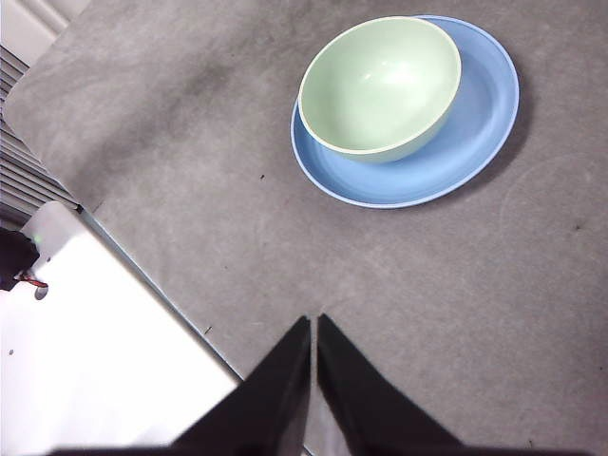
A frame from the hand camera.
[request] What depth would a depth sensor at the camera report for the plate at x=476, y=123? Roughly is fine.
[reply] ~37 cm.
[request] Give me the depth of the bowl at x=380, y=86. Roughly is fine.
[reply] ~41 cm.
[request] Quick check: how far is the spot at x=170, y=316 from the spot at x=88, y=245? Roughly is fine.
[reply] ~15 cm.
